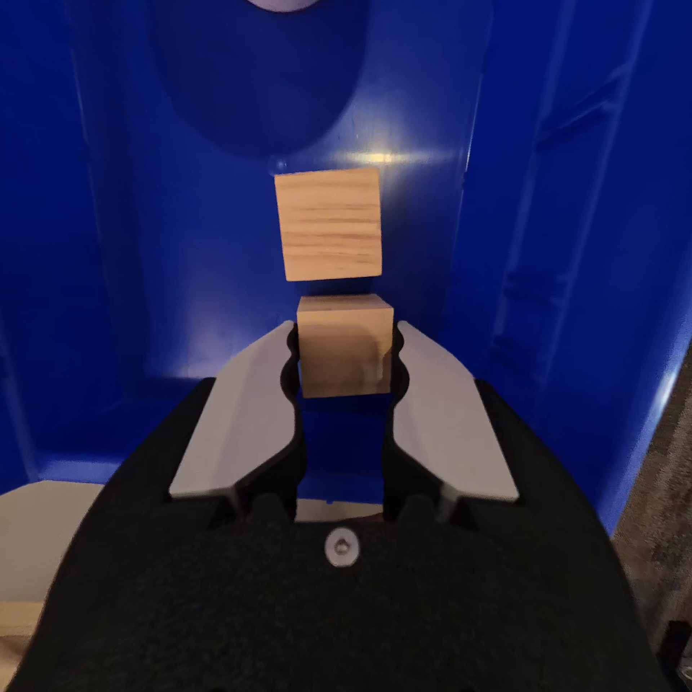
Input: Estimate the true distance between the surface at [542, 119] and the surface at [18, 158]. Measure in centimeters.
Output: 19.3 cm
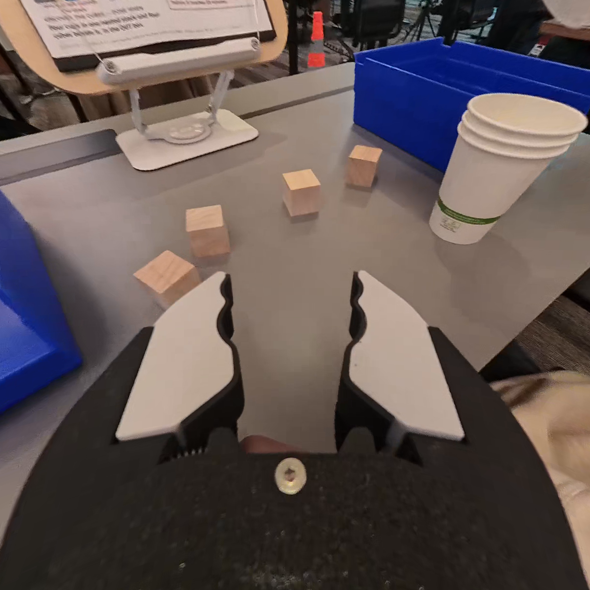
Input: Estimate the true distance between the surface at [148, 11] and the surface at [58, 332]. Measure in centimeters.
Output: 37.7 cm
